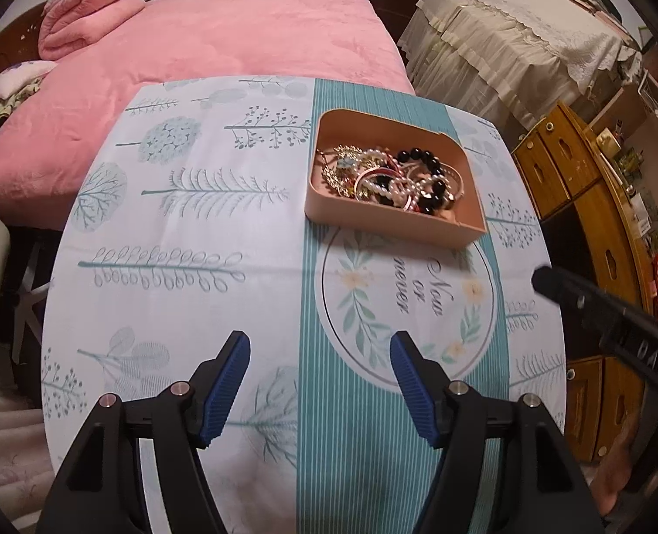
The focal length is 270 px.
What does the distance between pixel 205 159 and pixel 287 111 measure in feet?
0.42

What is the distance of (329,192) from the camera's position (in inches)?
10.58

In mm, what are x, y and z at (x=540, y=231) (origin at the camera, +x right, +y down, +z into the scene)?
(335, -55, 324)

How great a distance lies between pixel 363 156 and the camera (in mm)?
280

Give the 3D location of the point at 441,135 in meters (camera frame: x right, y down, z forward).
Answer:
(0.135, -0.157, 0.274)

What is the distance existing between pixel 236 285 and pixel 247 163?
0.14 metres

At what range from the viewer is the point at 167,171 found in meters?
0.25

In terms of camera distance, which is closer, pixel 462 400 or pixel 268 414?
pixel 462 400

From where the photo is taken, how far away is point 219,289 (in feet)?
0.71

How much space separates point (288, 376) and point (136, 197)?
9.53 inches

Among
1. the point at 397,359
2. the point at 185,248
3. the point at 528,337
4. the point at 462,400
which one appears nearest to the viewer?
the point at 462,400

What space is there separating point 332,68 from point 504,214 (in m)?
0.57

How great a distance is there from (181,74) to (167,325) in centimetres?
68.1

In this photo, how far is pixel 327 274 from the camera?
23.9cm

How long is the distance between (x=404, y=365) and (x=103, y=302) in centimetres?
26.1

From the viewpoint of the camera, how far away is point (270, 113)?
0.30 metres

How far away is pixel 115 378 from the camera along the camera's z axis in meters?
0.17

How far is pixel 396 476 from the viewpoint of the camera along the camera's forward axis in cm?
18.2

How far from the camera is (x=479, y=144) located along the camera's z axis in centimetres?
36.4

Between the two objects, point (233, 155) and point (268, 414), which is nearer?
point (268, 414)

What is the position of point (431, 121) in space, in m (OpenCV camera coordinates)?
(0.162, -0.227, 0.356)

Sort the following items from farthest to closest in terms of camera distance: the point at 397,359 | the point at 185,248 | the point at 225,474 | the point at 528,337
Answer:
the point at 528,337
the point at 185,248
the point at 225,474
the point at 397,359

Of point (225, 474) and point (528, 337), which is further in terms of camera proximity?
point (528, 337)
